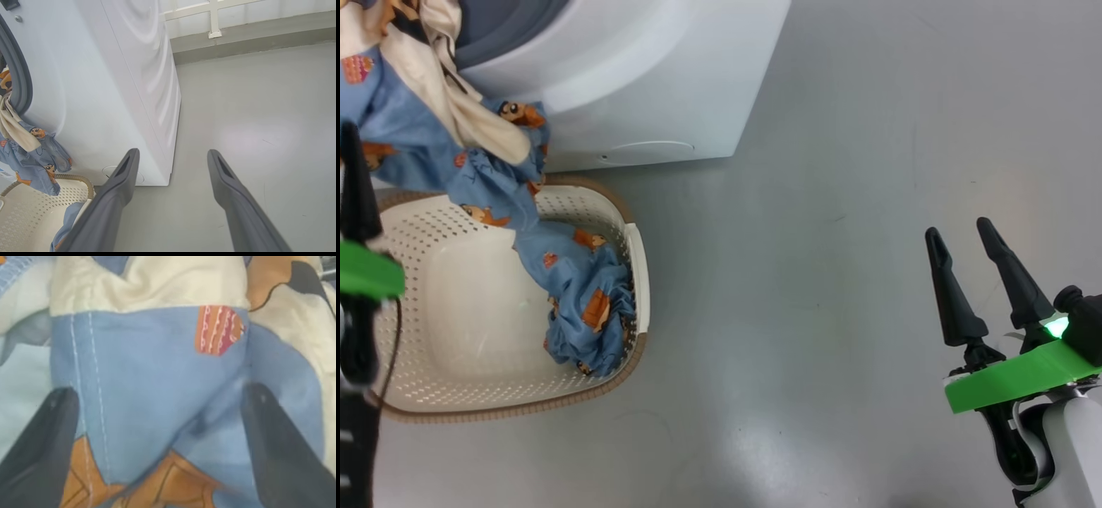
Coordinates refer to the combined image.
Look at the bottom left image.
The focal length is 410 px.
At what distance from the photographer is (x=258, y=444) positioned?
0.295 ft

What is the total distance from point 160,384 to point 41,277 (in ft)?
0.194

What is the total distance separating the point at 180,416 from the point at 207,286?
0.046m

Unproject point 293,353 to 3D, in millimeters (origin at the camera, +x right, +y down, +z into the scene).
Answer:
(45, -10, 149)

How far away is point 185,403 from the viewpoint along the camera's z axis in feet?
0.462

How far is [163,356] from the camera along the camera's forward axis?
0.141 meters

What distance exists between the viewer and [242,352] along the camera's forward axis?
0.490 feet

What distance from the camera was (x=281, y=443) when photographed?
84 mm

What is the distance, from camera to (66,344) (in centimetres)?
14.1

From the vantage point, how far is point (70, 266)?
0.143 meters

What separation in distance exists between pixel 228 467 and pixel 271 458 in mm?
55

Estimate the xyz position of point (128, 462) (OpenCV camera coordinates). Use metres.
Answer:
(-0.013, 0.027, 0.144)

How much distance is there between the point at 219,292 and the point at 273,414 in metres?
0.067

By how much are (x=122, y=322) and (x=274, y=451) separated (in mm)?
73

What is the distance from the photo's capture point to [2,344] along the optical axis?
16.0cm

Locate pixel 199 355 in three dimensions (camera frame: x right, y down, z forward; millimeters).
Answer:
(11, -9, 142)

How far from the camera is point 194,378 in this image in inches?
5.58

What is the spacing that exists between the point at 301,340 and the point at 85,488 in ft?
0.302
